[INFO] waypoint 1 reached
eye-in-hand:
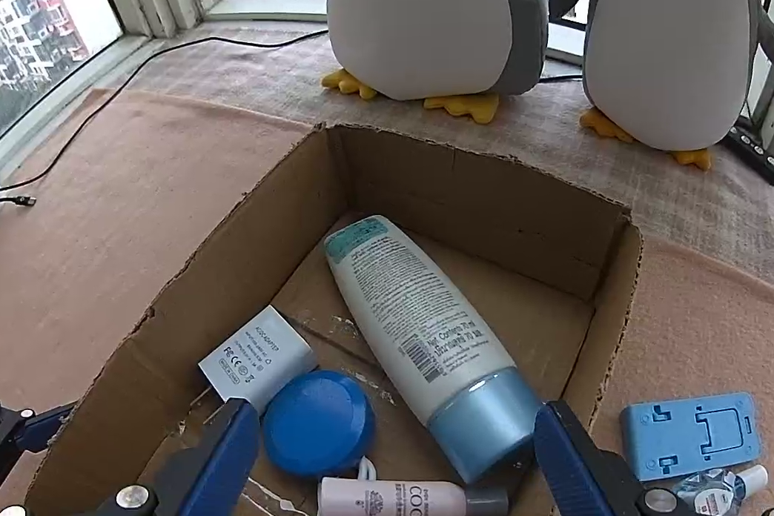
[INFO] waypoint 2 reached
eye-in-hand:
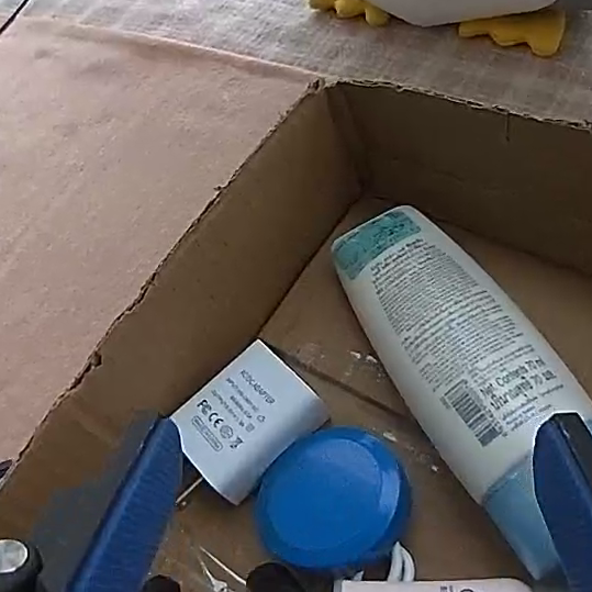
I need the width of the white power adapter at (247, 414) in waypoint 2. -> 4.6 cm.
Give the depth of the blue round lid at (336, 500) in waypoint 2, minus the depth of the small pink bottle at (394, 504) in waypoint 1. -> 4.4 cm.
